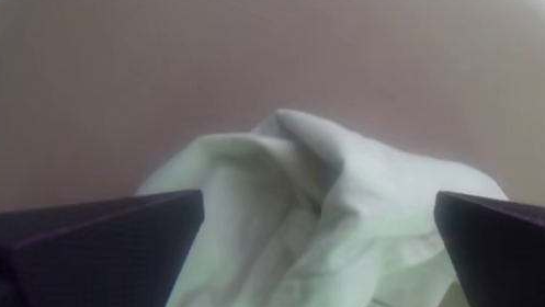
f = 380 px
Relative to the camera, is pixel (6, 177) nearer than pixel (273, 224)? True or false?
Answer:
False.
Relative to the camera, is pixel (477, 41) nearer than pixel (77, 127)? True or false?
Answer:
True.
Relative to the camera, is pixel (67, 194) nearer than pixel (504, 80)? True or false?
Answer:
False.
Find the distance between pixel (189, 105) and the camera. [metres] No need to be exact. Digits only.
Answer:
0.33
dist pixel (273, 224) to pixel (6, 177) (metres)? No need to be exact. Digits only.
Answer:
0.35
